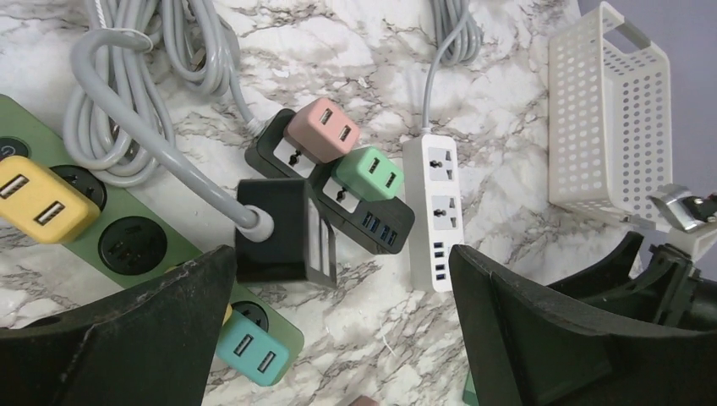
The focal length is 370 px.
Cropping in from just one edge, from which edge, bottom or top, would the black cube socket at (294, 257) survive longer than the pink plug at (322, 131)?

Top

If the arm drove the camera straight at either of the black cube socket or the pink plug at the same speed, which would leave less time to stop before impact?

The black cube socket

Cutting away the image from the bottom up, is the pink plug gone before the black cube socket?

No

